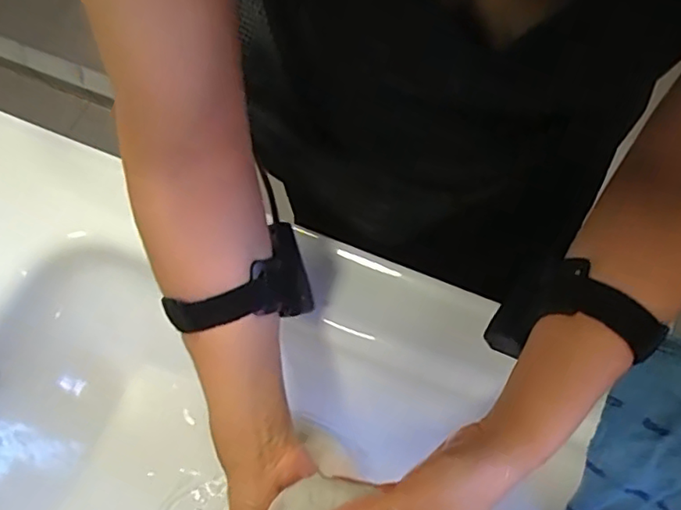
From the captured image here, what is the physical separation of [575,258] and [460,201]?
0.14 meters

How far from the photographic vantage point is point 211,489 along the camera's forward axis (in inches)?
20.41

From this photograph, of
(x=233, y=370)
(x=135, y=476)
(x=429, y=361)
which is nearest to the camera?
(x=233, y=370)

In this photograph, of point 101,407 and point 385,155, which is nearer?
point 385,155

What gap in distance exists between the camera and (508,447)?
1.013ft

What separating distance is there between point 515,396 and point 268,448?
171 millimetres

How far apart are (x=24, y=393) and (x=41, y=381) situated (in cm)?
1.6

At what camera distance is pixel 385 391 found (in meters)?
0.47

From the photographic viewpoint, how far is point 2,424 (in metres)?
0.48

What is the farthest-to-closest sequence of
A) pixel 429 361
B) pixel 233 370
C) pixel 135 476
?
1. pixel 135 476
2. pixel 429 361
3. pixel 233 370

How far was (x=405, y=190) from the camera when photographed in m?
0.48

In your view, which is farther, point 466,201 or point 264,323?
point 466,201

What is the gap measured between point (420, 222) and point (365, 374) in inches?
5.22

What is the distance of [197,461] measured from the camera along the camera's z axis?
1.735 feet

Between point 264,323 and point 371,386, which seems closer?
point 264,323

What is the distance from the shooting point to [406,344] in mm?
475

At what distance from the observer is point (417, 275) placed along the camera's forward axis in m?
0.48

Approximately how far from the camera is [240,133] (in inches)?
13.80

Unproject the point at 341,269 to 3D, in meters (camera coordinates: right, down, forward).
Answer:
(0.001, 0.014, 0.482)

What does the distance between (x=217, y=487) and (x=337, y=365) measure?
0.559ft

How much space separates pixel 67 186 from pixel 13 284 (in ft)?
0.36

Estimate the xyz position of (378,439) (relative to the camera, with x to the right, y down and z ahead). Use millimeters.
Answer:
(31, 151, 458)

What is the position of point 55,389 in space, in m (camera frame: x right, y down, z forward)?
(-0.250, 0.120, 0.510)
